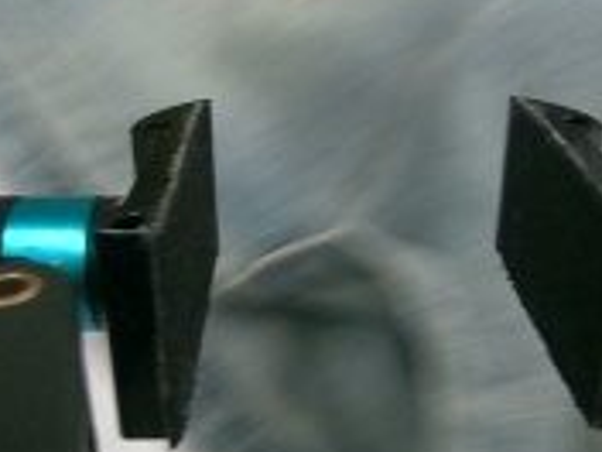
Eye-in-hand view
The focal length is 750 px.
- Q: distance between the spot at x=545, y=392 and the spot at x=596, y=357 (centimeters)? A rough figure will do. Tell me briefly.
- Straight line: 10 centimetres.
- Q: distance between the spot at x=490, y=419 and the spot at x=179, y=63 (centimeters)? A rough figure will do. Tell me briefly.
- Straight line: 15 centimetres.
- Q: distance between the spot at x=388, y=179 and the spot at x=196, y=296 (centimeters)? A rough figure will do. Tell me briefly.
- Straight line: 12 centimetres.
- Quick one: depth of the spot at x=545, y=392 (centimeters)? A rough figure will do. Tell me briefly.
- 18 centimetres from the camera.
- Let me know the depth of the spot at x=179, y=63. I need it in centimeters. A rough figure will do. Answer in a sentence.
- The depth is 25 centimetres.
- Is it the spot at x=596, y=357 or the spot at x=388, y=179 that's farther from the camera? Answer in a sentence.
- The spot at x=388, y=179 is further away.
